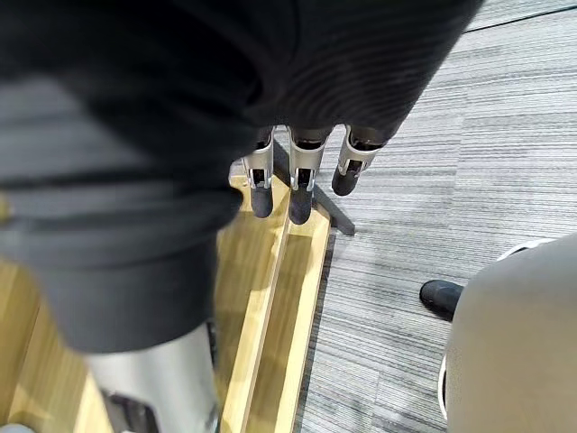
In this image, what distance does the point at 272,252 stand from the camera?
0.372 m

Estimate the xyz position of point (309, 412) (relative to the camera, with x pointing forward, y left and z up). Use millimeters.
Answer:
(556, -60, -375)

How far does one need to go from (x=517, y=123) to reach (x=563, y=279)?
0.529m

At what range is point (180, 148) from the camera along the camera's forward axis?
0.144 ft

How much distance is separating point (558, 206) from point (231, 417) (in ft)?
1.982

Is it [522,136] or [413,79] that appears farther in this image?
[522,136]

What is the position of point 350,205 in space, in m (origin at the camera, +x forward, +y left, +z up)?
(0.611, -0.157, 0.054)

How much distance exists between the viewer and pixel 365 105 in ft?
0.229

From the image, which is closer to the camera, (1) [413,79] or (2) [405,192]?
(1) [413,79]

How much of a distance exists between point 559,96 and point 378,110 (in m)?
0.658

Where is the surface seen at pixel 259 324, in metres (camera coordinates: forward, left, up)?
(0.356, 0.028, -0.125)

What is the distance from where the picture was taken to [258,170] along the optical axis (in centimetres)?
13.6

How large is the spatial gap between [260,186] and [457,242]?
492mm

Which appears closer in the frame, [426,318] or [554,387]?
[554,387]

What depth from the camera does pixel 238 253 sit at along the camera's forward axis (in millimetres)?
385

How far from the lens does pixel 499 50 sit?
535 millimetres

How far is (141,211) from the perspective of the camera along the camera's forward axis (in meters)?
0.044

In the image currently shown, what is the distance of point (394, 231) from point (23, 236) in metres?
0.582

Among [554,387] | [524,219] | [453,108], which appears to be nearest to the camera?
[554,387]

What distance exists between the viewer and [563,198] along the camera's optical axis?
445mm

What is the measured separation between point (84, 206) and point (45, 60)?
0.019 m

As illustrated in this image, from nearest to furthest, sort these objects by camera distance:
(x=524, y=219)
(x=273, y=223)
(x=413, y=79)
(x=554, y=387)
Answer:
1. (x=413, y=79)
2. (x=554, y=387)
3. (x=273, y=223)
4. (x=524, y=219)

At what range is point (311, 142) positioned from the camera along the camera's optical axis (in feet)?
0.407
